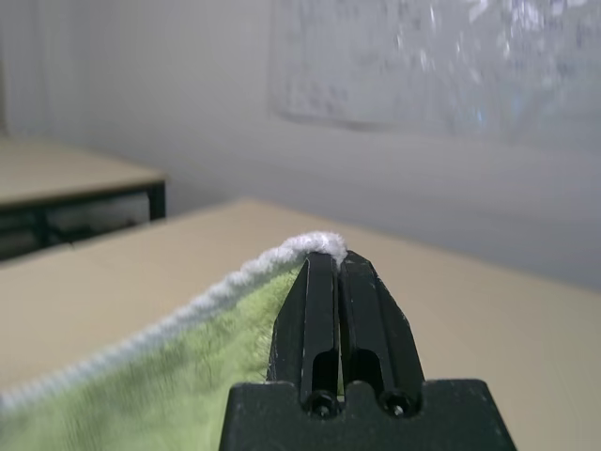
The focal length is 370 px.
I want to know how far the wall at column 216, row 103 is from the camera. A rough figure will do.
roughly 144 centimetres
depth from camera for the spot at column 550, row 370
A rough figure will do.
roughly 57 centimetres
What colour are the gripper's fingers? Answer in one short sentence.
The gripper's fingers are black.
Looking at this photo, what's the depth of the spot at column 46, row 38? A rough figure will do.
roughly 179 centimetres
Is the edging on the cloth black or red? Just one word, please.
White.
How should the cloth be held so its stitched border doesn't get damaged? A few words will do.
Grip gently, without yanking.
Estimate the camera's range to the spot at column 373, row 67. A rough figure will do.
roughly 109 centimetres
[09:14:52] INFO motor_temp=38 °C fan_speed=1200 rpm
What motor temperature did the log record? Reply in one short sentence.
The log recorded a motor temperature of 38 °C.
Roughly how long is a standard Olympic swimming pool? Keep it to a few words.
50 metres long.
